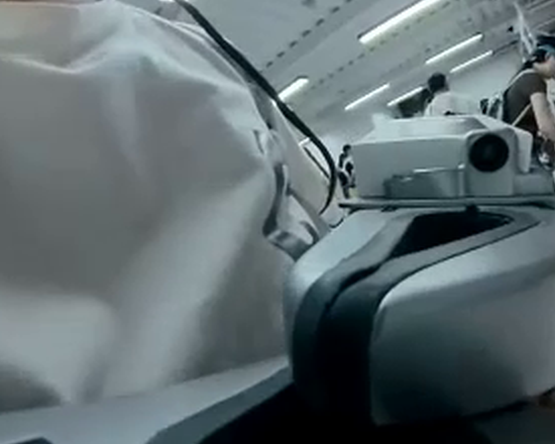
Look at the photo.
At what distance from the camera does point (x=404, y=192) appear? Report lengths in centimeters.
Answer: Roughly 14.2 cm.
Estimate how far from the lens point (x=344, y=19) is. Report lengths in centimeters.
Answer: Somewhere near 306.2 cm.
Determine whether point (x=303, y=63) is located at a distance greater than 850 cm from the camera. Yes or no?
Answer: no
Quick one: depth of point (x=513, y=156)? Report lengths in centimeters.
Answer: Close to 11.0 cm.
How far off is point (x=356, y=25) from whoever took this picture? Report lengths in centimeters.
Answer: 317.2 cm.
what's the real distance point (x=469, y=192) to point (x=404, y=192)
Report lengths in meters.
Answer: 0.032 m
